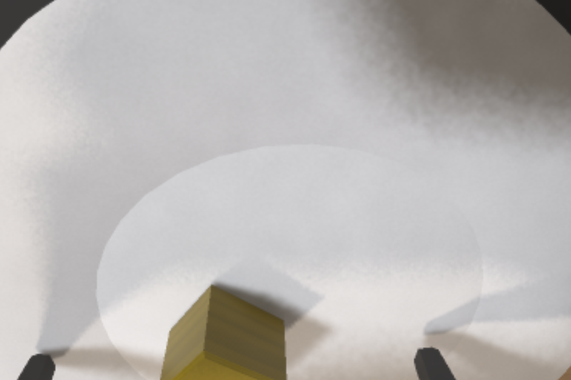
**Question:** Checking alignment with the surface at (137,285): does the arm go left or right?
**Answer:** My answer: left.

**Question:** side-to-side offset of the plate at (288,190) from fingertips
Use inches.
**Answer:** About 0.6 inches right, I think.

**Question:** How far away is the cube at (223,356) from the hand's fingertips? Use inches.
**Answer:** Approximately 1.0 inches.

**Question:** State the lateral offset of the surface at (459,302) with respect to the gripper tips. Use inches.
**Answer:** Roughly 2.5 inches right for the surface at (459,302).

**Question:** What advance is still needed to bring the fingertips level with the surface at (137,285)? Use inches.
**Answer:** About 0.3 inches along the axis.

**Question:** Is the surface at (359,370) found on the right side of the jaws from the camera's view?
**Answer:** yes

